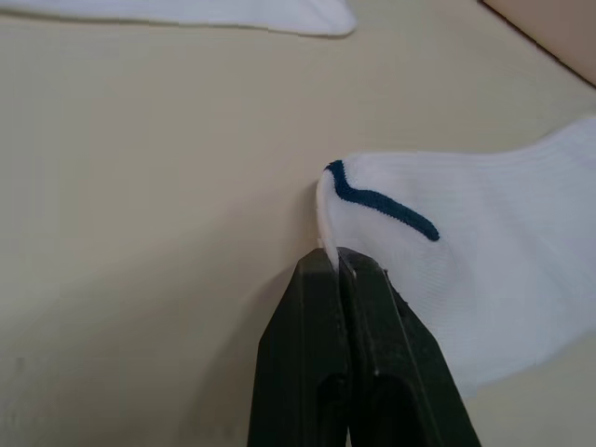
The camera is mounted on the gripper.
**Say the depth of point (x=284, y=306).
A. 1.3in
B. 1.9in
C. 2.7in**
C

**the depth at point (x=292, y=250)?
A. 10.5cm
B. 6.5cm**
A

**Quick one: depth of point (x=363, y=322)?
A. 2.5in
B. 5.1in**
A

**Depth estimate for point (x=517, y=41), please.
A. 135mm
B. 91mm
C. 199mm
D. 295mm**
D

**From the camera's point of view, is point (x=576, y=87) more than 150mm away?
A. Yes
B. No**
A

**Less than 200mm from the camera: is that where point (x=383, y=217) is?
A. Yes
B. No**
A

